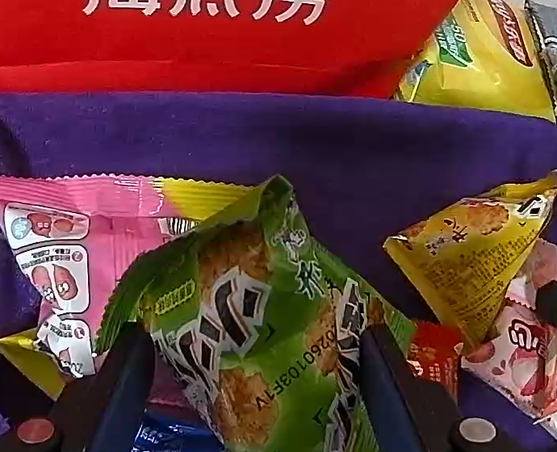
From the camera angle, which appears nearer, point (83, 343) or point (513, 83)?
point (83, 343)

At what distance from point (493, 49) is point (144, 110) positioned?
218 mm

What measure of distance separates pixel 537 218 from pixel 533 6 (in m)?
0.20

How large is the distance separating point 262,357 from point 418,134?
18.5 cm

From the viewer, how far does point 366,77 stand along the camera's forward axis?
0.23m

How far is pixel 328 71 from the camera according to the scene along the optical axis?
8.54 inches

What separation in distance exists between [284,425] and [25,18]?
16.2 cm

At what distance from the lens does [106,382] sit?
0.09 metres

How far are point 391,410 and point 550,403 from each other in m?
0.14

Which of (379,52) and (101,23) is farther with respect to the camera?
(379,52)

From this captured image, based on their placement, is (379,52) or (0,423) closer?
(0,423)

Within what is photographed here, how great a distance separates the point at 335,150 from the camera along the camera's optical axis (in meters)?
0.24

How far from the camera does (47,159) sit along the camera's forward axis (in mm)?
199

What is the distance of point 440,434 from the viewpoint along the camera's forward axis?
0.07 meters

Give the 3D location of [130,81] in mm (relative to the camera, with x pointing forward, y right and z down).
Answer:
(197, -62, -61)

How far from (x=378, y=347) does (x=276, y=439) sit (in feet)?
0.09

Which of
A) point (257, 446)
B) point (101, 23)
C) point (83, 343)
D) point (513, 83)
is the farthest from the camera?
point (513, 83)

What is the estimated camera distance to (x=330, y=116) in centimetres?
22.9

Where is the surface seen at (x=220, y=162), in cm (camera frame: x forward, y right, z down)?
(22.6, -2.6, -2.9)

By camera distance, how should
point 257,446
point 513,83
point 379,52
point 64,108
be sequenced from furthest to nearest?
1. point 513,83
2. point 379,52
3. point 64,108
4. point 257,446

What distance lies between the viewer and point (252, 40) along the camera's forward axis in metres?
0.19

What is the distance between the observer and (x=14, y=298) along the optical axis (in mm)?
159

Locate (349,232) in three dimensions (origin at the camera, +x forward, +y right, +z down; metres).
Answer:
(0.231, 0.033, 0.003)
